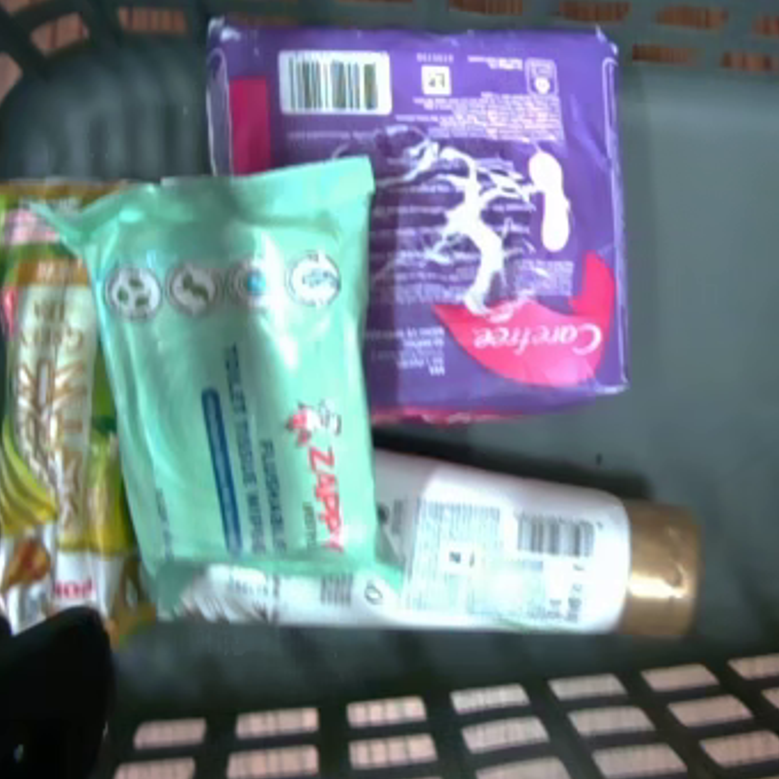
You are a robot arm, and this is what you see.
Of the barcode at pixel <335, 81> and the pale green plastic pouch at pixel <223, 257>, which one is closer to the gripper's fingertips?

the pale green plastic pouch

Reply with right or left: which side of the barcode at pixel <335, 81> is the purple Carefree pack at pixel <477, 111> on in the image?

right

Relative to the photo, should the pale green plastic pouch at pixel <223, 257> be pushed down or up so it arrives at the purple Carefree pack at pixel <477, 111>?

up

